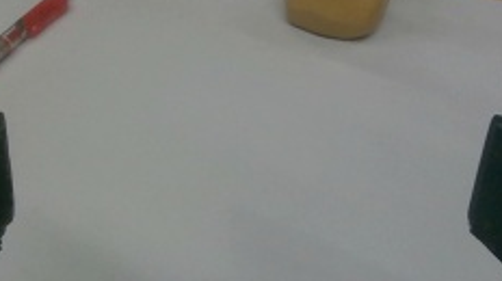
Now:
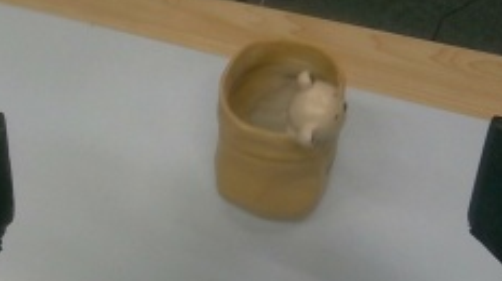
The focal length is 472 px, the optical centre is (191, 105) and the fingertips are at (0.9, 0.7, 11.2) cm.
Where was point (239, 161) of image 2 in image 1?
out of view
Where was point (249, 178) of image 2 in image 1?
out of view
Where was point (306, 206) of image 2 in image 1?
[369, 18]
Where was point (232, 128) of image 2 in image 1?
out of view
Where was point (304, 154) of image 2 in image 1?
out of view
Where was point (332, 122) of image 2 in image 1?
out of view
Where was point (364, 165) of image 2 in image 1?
[414, 18]
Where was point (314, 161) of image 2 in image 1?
out of view
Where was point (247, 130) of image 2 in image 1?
out of view
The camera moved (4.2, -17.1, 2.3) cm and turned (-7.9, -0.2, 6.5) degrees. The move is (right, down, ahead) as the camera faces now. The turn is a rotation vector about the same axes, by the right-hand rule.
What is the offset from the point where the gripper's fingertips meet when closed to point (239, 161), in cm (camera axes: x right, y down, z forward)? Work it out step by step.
Same point in image 1: out of view, so can't triangulate
Depth by eye: about 26.0 cm
Right of the camera = (x - centre x) * depth / focal length = (239 - 191) * 26.0 / 472 = 2.6 cm
Down from the camera = (y - centre y) * depth / focal length = (161 - 105) * 26.0 / 472 = 3.1 cm
From the fingertips = (right, down, depth) - fingertips = (2.6, 3.1, 26.0) - (0.9, 0.7, 11.2) = (1.7, 2.4, 14.8) cm
Would the fingertips close on that exact spot? no
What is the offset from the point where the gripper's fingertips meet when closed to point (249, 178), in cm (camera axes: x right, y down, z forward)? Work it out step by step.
Same point in image 1: out of view, so can't triangulate
Depth by eye: about 26.5 cm
Right of the camera = (x - centre x) * depth / focal length = (249 - 191) * 26.5 / 472 = 3.3 cm
Down from the camera = (y - centre y) * depth / focal length = (178 - 105) * 26.5 / 472 = 4.1 cm
From the fingertips = (right, down, depth) - fingertips = (3.3, 4.1, 26.5) - (0.9, 0.7, 11.2) = (2.4, 3.4, 15.3) cm
Would the fingertips close on that exact spot? no
